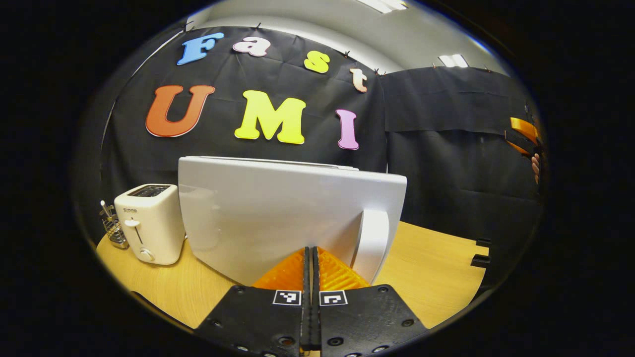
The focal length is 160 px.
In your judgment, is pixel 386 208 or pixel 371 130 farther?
pixel 371 130

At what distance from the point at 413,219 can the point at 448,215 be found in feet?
0.904

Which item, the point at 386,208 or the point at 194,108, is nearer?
the point at 386,208

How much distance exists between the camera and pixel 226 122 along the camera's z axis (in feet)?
1.874

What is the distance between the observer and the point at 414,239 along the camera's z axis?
45.5 cm

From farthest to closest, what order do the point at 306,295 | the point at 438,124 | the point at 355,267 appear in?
the point at 438,124
the point at 355,267
the point at 306,295

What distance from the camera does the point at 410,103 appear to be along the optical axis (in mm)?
937

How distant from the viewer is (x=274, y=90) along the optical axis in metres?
0.680

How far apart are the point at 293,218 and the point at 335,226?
0.039 m

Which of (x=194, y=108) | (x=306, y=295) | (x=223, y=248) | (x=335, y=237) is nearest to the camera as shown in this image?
(x=306, y=295)

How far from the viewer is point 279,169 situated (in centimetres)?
13.7

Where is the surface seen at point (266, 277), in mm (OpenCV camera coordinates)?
(-33, 75, 85)

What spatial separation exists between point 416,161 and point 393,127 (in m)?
0.352

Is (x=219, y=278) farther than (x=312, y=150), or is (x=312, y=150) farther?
(x=312, y=150)

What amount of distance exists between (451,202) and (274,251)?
1.149 metres

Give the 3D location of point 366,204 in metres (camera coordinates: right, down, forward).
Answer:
(0.045, 0.024, 0.131)

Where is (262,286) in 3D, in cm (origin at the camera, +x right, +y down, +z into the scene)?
(-3.3, 7.6, 7.4)

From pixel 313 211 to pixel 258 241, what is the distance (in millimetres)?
76

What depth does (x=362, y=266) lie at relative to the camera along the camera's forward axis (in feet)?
0.381

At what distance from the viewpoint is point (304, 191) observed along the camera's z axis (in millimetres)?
136

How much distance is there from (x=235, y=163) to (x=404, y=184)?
16.1 cm

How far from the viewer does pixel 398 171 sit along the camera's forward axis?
1.058 m

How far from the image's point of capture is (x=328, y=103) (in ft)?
2.798
